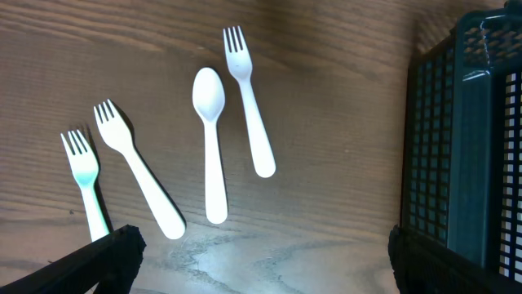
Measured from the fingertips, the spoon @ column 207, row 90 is 209 mm away.
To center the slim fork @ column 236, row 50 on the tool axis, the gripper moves 28 mm left and 41 mm up.
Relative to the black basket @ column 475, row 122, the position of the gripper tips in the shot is lower.
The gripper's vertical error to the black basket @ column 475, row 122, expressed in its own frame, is 35 mm down.
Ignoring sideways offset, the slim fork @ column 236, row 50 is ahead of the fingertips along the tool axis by 227 mm.
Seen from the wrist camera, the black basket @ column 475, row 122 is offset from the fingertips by 244 mm right.
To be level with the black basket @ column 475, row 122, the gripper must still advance 212 mm.
